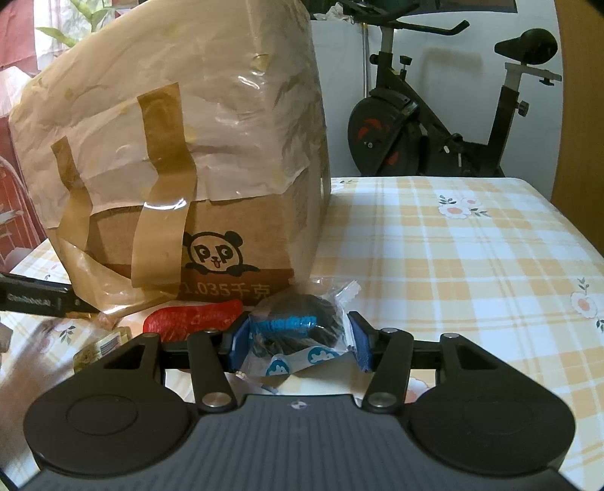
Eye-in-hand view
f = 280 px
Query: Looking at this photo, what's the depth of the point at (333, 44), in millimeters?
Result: 1168 mm
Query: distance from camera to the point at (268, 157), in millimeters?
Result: 133 mm
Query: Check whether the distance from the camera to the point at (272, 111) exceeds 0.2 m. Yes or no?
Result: no
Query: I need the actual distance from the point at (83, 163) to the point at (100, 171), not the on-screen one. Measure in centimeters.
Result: 2.1 cm
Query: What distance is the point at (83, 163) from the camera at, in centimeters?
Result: 14.9 cm
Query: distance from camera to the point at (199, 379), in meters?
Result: 0.064 m
